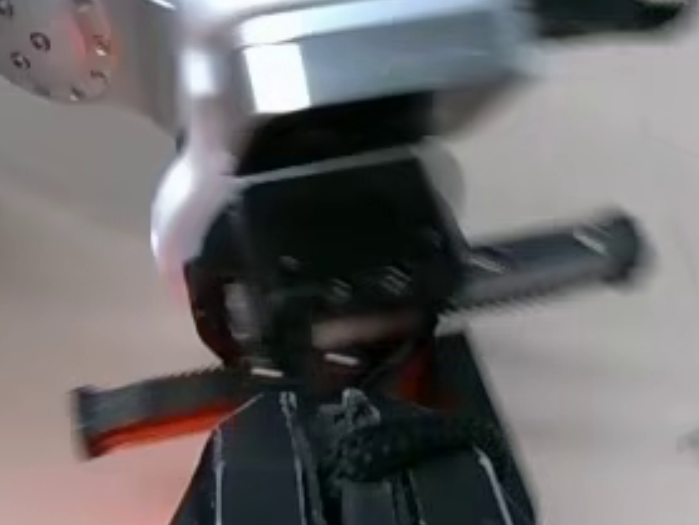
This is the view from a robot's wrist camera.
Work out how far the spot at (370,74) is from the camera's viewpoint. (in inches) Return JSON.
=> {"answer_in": 5.9}
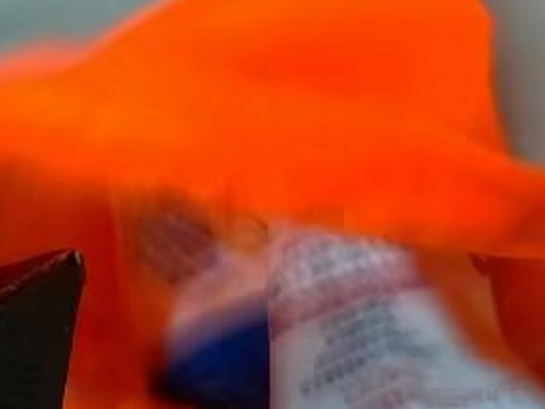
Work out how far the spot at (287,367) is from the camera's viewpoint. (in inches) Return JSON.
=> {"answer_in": 4.8}
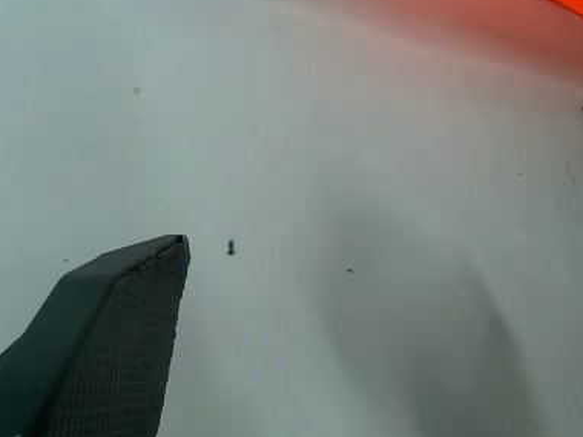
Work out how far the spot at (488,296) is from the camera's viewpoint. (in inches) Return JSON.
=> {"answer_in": 5.0}
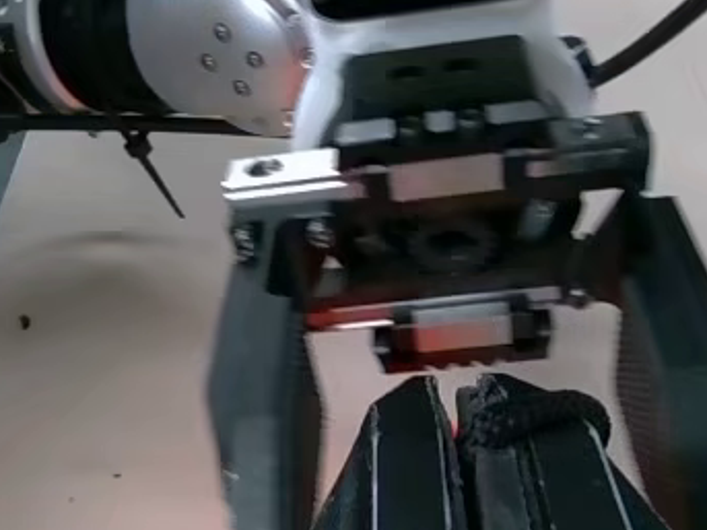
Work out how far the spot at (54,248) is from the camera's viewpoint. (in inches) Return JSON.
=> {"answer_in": 14.6}
